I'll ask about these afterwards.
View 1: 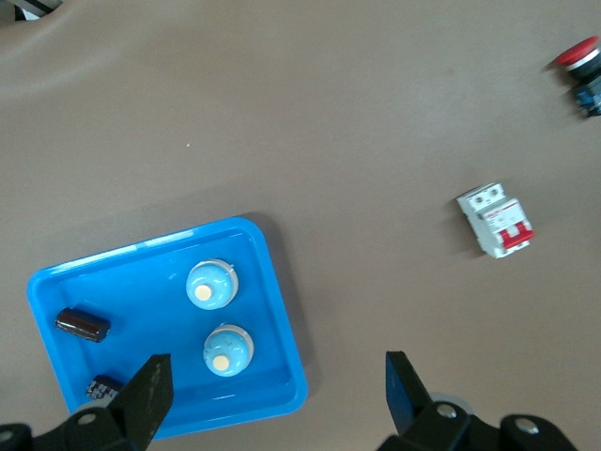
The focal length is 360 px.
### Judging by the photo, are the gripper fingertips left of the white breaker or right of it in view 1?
Left

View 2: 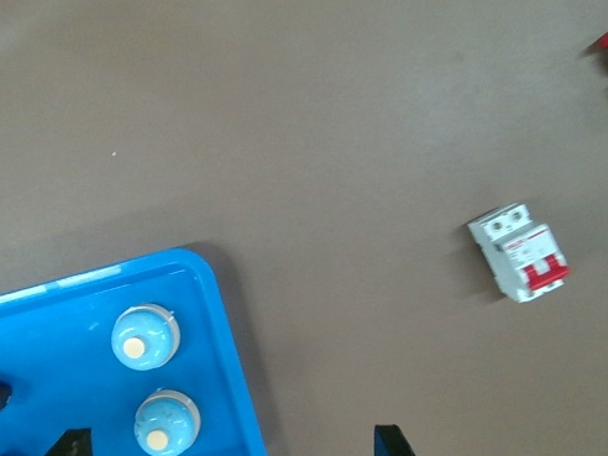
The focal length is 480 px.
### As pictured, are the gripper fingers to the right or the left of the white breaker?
Left

